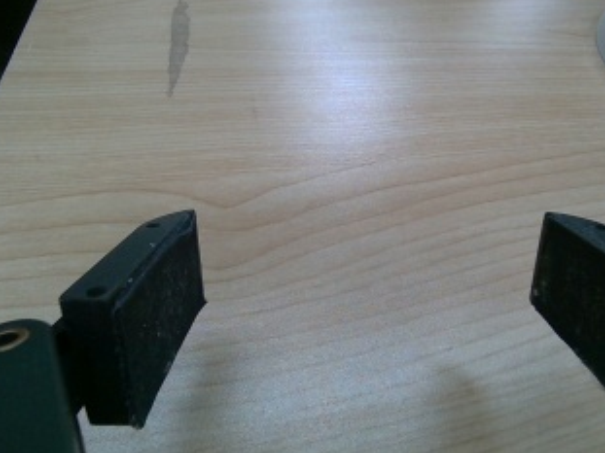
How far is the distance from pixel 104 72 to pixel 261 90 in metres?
0.071

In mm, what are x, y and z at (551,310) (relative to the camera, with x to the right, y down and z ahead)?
(55, 18, 89)

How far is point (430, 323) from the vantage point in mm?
121

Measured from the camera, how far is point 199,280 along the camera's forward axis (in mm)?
100

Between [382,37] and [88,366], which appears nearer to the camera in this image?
[88,366]

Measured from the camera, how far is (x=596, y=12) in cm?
24.8

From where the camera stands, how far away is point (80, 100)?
0.180 metres

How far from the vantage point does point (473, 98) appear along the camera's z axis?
7.45 inches

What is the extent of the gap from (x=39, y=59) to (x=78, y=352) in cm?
18.1

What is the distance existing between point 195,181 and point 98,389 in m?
0.094

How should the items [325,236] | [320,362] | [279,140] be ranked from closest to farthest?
[320,362] → [325,236] → [279,140]

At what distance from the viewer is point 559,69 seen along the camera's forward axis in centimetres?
20.8

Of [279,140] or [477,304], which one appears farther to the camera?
[279,140]

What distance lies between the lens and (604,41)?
21.7cm

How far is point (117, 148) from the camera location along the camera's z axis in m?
0.163

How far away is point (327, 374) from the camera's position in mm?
112

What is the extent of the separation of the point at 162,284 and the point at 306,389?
51 mm

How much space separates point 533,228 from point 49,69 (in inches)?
8.34

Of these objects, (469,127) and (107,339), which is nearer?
(107,339)

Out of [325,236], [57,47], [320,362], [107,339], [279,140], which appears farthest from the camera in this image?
[57,47]

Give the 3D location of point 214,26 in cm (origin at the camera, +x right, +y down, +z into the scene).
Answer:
(-4.5, -10.3, 22.0)

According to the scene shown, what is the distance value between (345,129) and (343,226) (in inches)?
2.00

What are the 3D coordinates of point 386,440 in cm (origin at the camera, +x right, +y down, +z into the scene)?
(2.1, 5.2, 10.2)
